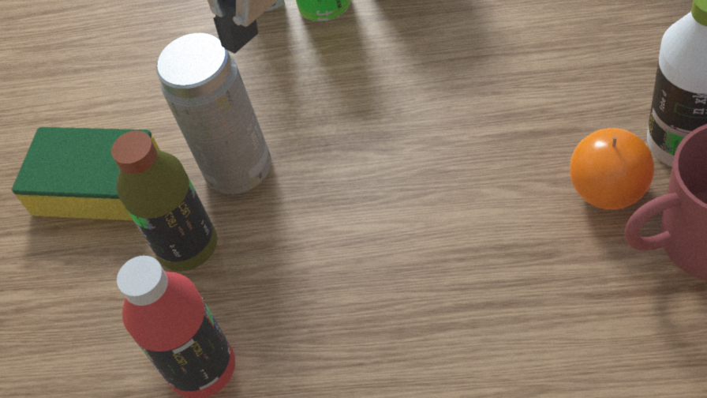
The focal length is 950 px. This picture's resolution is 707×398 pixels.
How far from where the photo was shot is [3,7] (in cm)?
100.4

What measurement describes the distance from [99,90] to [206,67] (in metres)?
0.247

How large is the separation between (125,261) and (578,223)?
1.224 ft

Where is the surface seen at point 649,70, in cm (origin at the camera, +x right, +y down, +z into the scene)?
(25.6, -11.1, 81.9)

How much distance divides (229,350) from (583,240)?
28.5 cm

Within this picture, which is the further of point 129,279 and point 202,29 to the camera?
point 202,29

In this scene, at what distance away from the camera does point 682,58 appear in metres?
0.672

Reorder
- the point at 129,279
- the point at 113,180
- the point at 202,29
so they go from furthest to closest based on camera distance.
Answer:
the point at 202,29
the point at 113,180
the point at 129,279

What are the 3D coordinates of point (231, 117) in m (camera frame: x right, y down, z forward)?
(-0.095, -0.063, 0.735)

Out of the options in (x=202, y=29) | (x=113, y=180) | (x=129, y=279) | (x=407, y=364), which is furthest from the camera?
(x=202, y=29)

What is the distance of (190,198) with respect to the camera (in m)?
0.728

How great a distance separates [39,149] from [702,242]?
54.8cm

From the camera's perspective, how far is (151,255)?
0.791 metres

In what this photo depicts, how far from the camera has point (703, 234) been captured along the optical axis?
0.656 metres

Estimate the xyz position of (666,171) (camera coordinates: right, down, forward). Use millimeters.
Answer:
(251, -22, 758)

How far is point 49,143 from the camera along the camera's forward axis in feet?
2.715

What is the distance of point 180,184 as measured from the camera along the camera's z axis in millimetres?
709

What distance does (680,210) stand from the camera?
0.661 meters

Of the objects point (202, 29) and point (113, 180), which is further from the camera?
point (202, 29)

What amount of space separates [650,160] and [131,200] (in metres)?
0.391

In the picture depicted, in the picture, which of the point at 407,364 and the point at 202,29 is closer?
the point at 407,364

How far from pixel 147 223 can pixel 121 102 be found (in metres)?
0.219

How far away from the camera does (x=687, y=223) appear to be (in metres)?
0.661
